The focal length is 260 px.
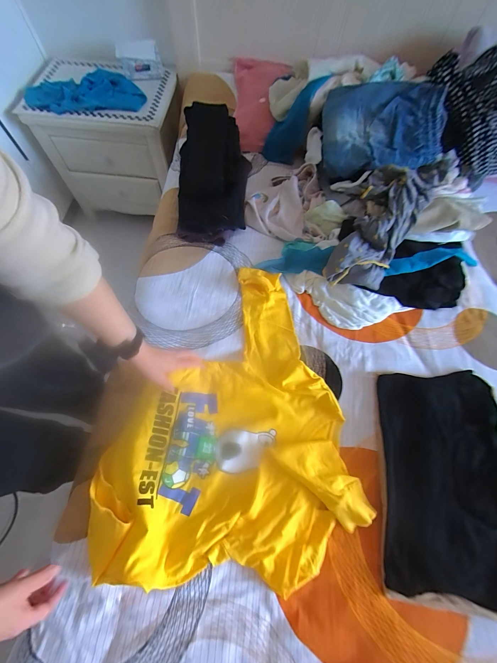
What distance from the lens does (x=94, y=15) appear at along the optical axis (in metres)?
0.840

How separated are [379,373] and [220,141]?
2.654 feet

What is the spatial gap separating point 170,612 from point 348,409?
0.486 meters

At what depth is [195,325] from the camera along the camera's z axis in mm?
663

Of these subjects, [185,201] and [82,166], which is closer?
[185,201]

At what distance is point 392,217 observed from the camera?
668 millimetres

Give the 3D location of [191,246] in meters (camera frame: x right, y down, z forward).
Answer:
(-0.163, -0.243, 0.746)

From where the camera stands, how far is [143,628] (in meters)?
0.418

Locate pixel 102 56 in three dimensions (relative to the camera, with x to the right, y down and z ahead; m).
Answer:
(-0.516, -0.967, 0.914)

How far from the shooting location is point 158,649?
41.1cm

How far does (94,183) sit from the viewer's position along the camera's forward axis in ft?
3.675

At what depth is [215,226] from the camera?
722mm

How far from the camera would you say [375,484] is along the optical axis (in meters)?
0.522

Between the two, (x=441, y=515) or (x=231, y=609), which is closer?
(x=231, y=609)

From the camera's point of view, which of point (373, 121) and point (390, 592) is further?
point (373, 121)

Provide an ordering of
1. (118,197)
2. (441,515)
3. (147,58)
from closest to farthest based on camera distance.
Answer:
(441,515), (147,58), (118,197)

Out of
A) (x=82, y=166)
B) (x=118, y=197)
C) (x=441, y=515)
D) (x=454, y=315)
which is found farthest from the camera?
(x=118, y=197)

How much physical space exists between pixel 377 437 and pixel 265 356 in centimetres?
29.6

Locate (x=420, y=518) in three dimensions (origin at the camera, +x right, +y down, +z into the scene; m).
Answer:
(0.327, 0.356, 0.494)

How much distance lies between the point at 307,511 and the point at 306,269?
1.838ft

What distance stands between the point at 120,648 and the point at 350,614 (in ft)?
1.237

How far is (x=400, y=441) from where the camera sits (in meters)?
0.544

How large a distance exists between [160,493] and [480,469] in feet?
2.053
